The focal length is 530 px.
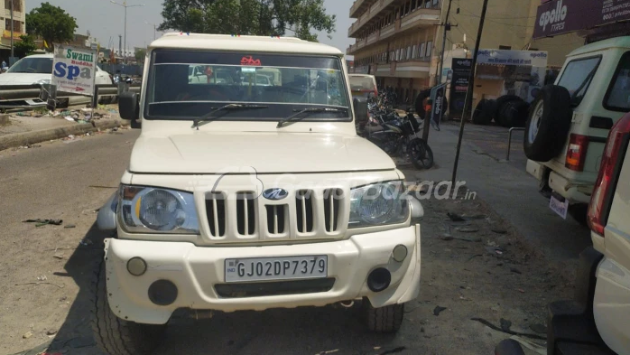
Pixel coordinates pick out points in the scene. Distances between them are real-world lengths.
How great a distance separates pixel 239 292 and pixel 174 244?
15.8 inches

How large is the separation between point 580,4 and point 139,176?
10.8 metres

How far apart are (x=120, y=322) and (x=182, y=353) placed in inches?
19.2

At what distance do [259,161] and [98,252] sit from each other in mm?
2564

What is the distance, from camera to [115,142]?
473 inches

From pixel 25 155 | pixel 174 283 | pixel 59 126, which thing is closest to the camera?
pixel 174 283

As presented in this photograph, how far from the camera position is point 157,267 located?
2.57 meters

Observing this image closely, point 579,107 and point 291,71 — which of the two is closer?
point 291,71

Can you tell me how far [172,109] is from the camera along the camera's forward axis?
3914 mm

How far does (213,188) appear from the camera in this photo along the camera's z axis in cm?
268

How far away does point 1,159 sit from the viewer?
9.01 meters

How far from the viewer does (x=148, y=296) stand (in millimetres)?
2625

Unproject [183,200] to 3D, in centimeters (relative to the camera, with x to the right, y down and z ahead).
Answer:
(-66, 12, 268)

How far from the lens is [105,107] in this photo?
59.0ft

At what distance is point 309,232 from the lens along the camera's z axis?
9.03 feet

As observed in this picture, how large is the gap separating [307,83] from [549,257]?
272 centimetres

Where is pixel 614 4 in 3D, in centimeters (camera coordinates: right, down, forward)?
(534, -308, 936)

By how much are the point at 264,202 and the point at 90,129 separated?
39.6 ft

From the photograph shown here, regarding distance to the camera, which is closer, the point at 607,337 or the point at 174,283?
the point at 607,337

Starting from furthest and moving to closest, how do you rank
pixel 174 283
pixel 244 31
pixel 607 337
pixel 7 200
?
pixel 244 31 → pixel 7 200 → pixel 174 283 → pixel 607 337

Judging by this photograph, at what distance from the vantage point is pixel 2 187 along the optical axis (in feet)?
22.8

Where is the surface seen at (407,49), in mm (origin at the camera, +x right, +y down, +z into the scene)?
(7309, -10116, 41840)

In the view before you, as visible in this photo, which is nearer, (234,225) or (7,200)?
(234,225)
